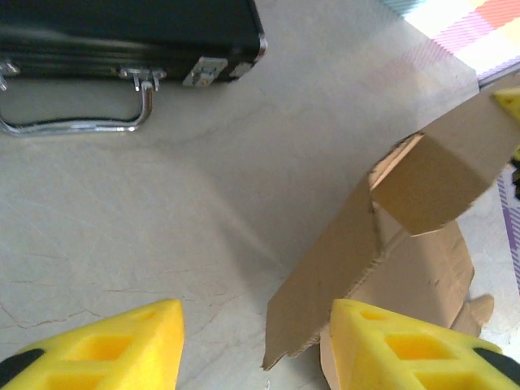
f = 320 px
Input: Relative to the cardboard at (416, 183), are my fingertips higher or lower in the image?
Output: lower
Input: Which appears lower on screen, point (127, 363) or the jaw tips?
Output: point (127, 363)
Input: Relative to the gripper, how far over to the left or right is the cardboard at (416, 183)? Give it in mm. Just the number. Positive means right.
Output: 94
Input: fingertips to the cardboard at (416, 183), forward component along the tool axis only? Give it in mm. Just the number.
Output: 103
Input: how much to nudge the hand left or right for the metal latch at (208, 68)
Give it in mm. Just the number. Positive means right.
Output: -38
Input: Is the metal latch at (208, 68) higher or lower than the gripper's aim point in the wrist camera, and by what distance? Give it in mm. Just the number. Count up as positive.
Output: 52
